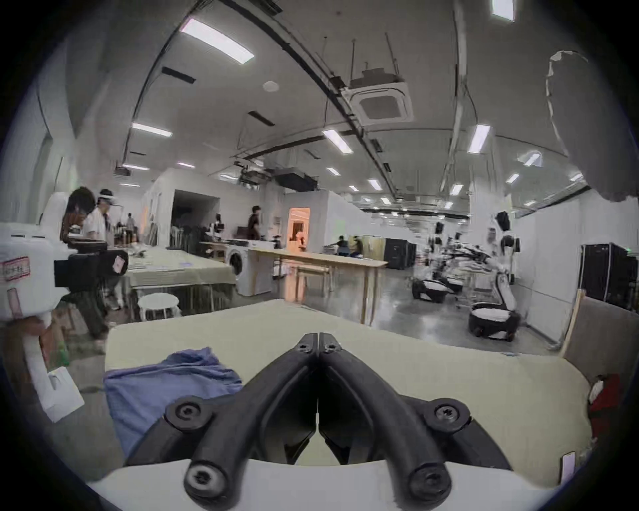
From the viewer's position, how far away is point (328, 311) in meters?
2.569

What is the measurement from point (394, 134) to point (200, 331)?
7.545 meters

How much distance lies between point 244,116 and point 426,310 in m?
7.710

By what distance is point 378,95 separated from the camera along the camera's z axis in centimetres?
213.4

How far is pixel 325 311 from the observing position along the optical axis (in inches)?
101.84

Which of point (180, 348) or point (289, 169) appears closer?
point (180, 348)

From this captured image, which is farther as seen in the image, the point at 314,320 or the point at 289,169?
the point at 289,169

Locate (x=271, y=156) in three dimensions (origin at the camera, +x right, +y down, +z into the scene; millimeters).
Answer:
(-2096, -4324, 7366)

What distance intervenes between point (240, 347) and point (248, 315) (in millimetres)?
359

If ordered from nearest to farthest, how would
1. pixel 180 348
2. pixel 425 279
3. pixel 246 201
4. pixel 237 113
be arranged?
pixel 180 348 → pixel 425 279 → pixel 237 113 → pixel 246 201

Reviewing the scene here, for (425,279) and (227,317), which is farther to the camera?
(425,279)

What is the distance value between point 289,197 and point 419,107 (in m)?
6.240

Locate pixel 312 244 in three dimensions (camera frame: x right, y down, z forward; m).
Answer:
(-0.313, -0.452, 7.661)

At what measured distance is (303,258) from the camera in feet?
6.899

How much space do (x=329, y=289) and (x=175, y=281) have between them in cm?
261.9

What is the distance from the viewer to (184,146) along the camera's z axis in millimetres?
6264

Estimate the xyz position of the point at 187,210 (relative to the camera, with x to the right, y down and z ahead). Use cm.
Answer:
(-541.5, -186.0, 637.7)

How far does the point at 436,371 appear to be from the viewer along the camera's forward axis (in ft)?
1.833

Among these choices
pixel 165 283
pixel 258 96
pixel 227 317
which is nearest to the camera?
pixel 227 317

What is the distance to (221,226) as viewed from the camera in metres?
5.541

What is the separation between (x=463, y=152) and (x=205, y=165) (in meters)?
10.910

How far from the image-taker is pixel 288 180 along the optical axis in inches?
270.57

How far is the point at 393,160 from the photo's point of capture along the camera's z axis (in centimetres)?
746.4
